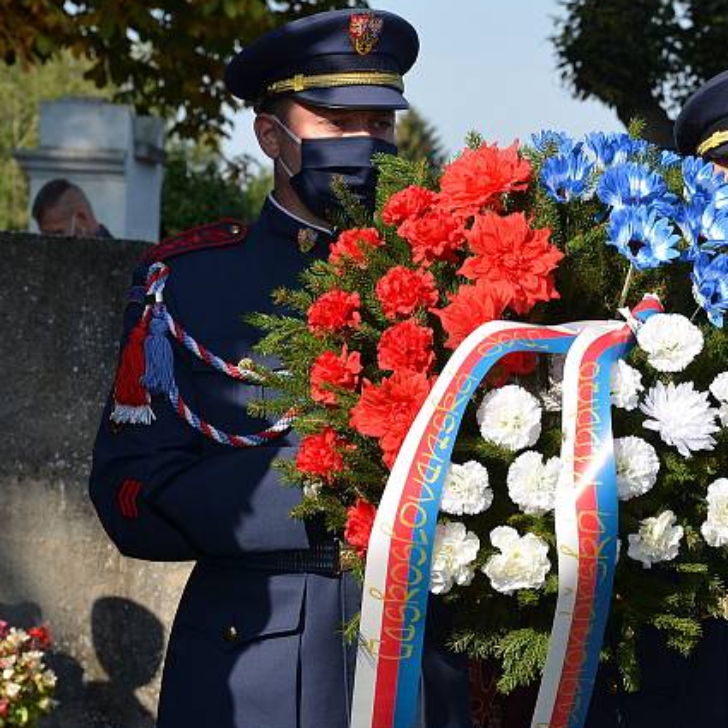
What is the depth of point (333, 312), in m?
2.852
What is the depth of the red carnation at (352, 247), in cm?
293.0
